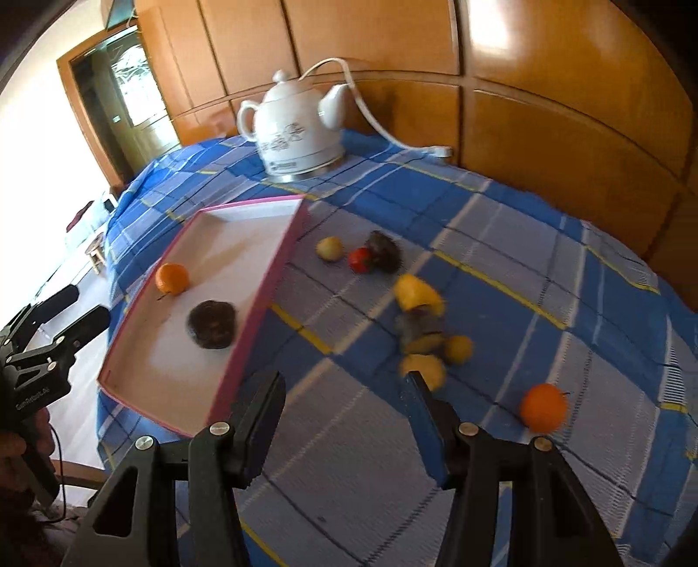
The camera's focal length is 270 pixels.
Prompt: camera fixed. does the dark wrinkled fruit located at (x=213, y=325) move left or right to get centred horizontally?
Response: right

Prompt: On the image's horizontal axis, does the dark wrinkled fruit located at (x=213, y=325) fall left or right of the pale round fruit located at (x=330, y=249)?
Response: left

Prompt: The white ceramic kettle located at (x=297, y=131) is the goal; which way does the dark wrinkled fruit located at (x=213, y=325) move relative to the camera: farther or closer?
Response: farther

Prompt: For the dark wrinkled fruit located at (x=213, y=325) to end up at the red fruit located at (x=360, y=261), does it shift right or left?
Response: right

